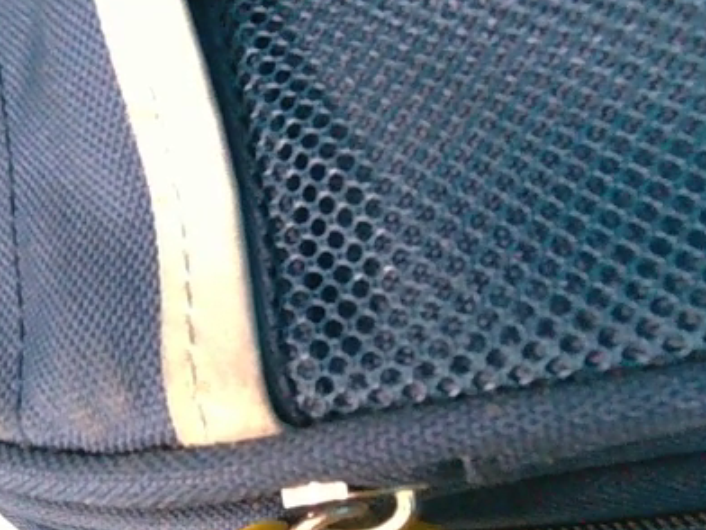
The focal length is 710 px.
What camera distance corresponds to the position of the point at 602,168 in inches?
3.33

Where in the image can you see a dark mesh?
(561, 168)

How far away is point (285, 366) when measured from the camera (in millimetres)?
86

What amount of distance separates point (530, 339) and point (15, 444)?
7.2cm

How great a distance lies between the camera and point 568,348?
0.080 m

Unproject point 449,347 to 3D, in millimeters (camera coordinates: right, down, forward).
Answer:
(11, 10, 83)

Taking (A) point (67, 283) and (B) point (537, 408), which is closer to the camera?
(B) point (537, 408)

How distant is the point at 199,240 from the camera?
9.0 centimetres

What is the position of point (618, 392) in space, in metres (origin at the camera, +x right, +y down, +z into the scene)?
(0.029, 0.014, 0.076)

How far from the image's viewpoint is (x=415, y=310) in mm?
84

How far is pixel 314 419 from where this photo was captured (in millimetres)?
85

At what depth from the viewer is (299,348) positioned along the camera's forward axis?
0.086 metres

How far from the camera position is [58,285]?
0.099 m

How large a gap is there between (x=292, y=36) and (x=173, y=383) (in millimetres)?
51

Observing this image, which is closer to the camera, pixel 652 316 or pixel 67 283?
pixel 652 316

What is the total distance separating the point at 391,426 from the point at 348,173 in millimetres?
32

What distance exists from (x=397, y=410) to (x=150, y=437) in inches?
1.27
